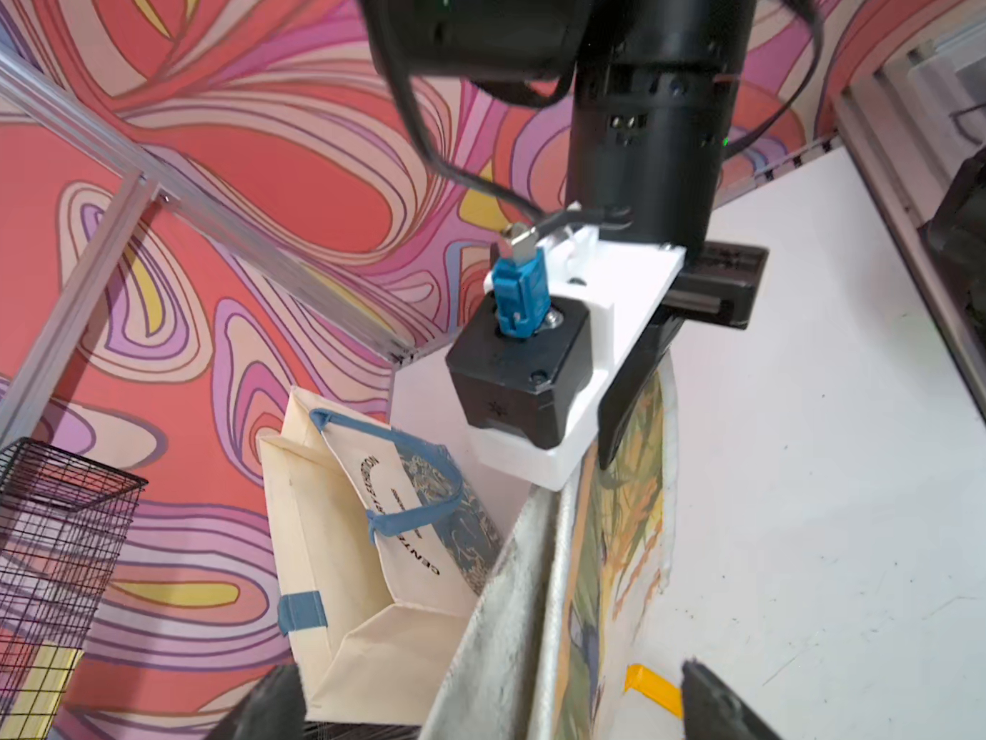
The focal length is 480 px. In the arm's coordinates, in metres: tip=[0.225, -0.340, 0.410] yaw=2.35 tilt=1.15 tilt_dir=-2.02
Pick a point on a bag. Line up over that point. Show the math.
Bag: at (384, 531)
Where the gripper would land: (804, 732)
Error right in the picture ≈ -0.228 m
Error up in the picture ≈ 0.131 m
Picture right, in the arm's axes = (cos(yaw), sin(yaw)) = (cos(2.35), sin(2.35)) = (-0.703, 0.711)
Picture up, in the arm's axes = (-sin(yaw), cos(yaw)) = (-0.711, -0.703)
Move = error right · picture right + error up · picture up = -0.228 · (-0.703, 0.711) + 0.131 · (-0.711, -0.703) = (0.067, -0.254) m
Target = tip + move = (0.225, -0.340) + (0.067, -0.254) = (0.292, -0.594) m
Distance to move = √(0.067² + (-0.254)²) = 0.263 m
Lined up to begin with (within 0.02 m)? 0.263 ≥ 0.02, so no
